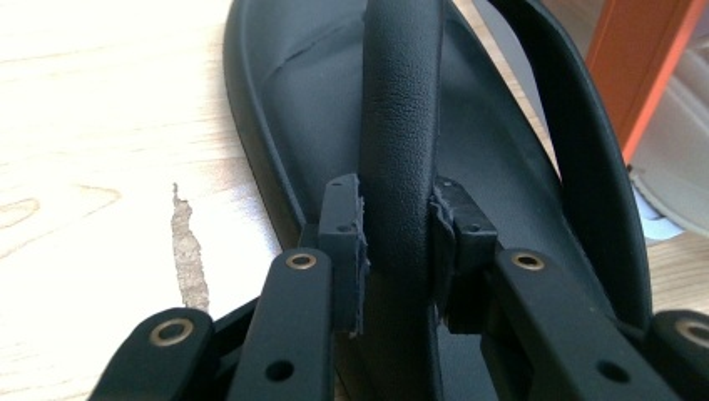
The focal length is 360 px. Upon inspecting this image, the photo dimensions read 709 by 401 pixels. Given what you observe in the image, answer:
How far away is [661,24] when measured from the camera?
127 millimetres

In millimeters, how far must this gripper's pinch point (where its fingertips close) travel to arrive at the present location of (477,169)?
75

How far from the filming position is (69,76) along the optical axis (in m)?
0.143

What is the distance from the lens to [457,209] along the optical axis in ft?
0.287

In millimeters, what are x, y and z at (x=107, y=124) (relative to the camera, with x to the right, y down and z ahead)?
(-96, -30, 139)

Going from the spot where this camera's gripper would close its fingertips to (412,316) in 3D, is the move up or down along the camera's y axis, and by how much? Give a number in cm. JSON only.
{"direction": "down", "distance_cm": 2.1}

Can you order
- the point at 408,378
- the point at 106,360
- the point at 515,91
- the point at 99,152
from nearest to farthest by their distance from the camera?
the point at 408,378 → the point at 106,360 → the point at 99,152 → the point at 515,91

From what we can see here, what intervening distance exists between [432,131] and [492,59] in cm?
12.3

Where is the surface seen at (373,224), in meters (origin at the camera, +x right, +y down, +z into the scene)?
(0.005, 0.006, 0.095)

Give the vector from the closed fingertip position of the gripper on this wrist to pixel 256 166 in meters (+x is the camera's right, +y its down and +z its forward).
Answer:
(-0.046, -0.020, 0.022)

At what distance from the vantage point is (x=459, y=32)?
188mm

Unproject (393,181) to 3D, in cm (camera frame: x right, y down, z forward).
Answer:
(1.0, -0.5, 9.4)

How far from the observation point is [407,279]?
3.51 inches

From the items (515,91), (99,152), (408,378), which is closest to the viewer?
(408,378)

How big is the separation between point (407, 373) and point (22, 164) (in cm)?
14.8

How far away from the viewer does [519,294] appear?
0.063 m

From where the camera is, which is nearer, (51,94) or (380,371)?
(380,371)

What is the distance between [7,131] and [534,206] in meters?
0.213

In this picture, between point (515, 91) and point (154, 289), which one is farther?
point (515, 91)

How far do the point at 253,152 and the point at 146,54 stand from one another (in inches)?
2.77

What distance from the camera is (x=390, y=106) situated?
0.094m

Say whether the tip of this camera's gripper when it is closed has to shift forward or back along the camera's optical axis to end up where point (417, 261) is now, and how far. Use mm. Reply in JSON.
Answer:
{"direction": "back", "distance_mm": 24}

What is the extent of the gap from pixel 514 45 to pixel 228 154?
15.9 centimetres

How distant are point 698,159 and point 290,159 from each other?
0.532ft

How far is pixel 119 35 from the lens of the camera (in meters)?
0.153

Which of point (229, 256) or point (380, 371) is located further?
point (229, 256)

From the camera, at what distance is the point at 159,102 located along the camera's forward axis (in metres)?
0.147
